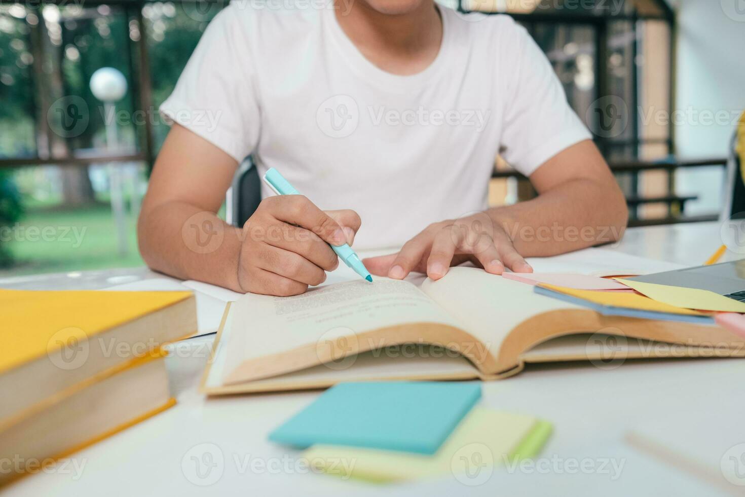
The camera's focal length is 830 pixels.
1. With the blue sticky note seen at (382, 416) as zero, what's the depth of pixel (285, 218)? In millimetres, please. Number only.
171
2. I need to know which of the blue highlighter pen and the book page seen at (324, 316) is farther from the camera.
blue highlighter pen
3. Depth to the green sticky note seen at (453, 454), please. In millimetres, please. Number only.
301
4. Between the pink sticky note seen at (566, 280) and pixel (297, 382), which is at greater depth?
pink sticky note seen at (566, 280)
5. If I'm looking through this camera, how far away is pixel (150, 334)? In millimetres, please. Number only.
357
